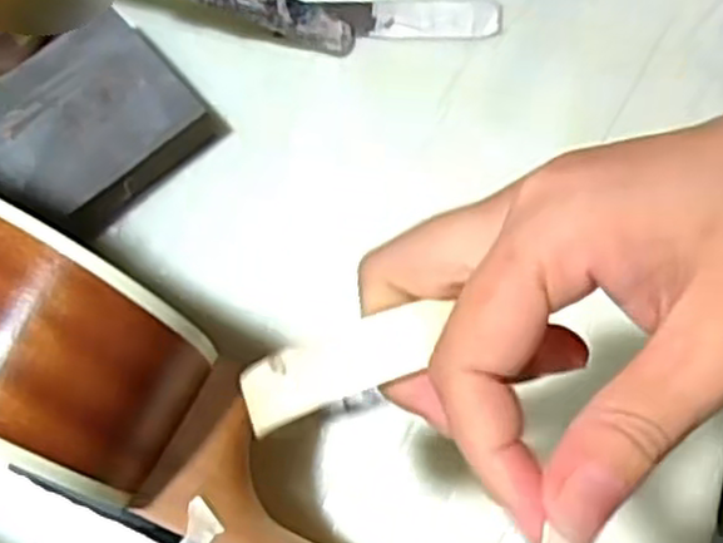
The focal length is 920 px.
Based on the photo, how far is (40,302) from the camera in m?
0.259

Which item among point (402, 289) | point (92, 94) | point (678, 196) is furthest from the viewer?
point (92, 94)

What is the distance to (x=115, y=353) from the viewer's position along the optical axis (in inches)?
10.52

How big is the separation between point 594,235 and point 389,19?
0.280m

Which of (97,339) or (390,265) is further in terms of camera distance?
(97,339)

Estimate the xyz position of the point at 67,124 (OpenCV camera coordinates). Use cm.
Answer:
(-12.4, -6.1, 39.7)

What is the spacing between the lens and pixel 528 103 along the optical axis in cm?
42.4

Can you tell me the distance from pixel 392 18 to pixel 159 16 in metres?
0.109

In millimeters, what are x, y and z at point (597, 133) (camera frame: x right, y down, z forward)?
(107, -62, 420)

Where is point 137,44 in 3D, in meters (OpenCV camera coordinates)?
(-0.098, -0.099, 0.413)

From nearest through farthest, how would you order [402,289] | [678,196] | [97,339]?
[678,196] < [402,289] < [97,339]

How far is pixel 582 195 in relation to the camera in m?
0.183

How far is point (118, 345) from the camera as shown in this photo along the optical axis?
268mm

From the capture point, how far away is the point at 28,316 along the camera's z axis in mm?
258

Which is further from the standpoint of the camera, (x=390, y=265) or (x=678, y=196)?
(x=390, y=265)

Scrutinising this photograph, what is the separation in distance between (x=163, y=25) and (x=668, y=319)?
32.2 cm

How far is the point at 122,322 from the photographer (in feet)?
0.880

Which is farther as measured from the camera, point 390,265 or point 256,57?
point 256,57

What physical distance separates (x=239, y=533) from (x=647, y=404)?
163 mm

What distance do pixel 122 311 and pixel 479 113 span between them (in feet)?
0.710

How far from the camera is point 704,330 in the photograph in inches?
7.09

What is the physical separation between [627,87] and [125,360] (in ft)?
0.874

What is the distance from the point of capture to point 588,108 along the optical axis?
42.1 centimetres
